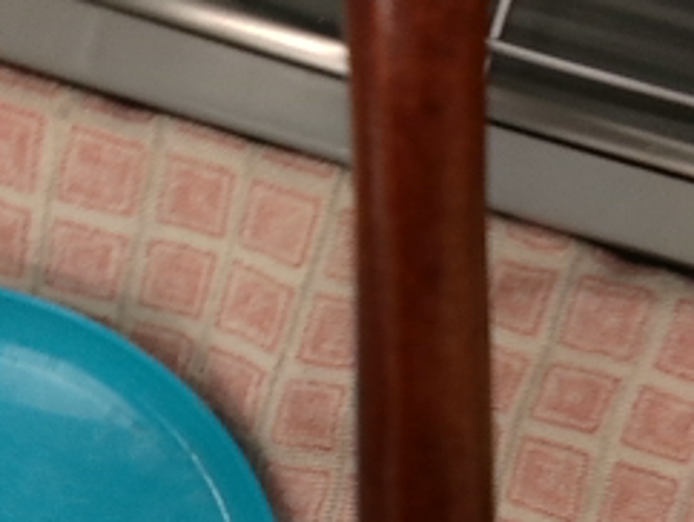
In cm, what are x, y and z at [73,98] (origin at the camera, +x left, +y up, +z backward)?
(6.3, 3.7, -20.3)

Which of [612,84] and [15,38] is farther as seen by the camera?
[612,84]

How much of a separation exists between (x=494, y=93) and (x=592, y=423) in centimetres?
8.8

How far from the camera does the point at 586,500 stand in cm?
22.0

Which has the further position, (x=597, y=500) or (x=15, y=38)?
(x=597, y=500)

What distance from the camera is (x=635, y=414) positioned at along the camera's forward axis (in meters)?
0.21

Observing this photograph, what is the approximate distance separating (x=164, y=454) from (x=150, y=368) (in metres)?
0.03

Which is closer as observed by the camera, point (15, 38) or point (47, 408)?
point (15, 38)

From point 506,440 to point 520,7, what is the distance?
0.424ft

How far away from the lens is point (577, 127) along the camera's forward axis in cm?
18.4

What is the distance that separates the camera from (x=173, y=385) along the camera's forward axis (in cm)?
20.9

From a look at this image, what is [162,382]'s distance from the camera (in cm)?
20.9

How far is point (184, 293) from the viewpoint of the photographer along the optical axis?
8.54 inches

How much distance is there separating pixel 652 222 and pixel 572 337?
0.04 m

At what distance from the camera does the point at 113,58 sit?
0.608 ft

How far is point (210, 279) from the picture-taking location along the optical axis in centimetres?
21.5

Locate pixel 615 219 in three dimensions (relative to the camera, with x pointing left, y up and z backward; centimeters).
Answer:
(-5.7, 0.9, -18.6)
